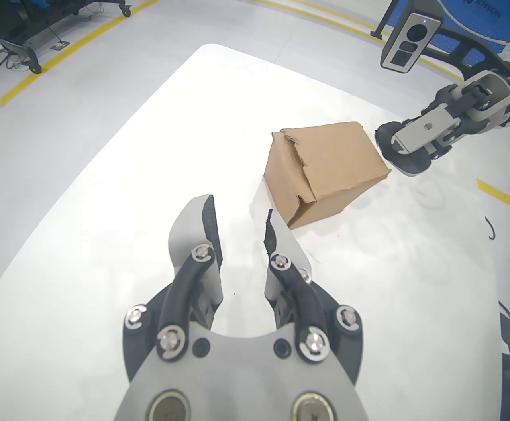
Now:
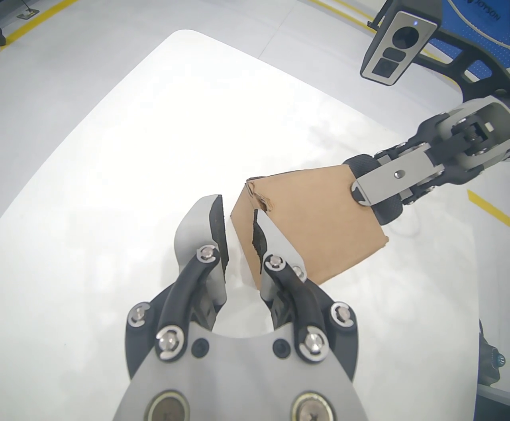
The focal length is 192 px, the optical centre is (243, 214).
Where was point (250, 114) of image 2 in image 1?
[266, 104]
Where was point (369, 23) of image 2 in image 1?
[371, 32]
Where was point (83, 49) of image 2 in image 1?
[111, 76]
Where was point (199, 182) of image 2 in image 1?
[229, 153]
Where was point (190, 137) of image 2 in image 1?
[220, 122]
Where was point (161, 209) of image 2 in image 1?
[201, 172]
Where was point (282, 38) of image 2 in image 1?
[289, 53]
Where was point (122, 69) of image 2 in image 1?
[147, 92]
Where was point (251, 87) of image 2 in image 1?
[265, 84]
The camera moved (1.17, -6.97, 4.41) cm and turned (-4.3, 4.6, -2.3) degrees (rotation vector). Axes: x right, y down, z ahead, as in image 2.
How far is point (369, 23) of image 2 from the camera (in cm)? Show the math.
In image 1: (371, 32)
Lens distortion: too large to triangulate
Depth by eye: about 174.7 cm
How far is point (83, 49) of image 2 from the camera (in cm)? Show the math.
In image 1: (111, 76)
Lens distortion: too large to triangulate
Depth by eye: about 98.3 cm
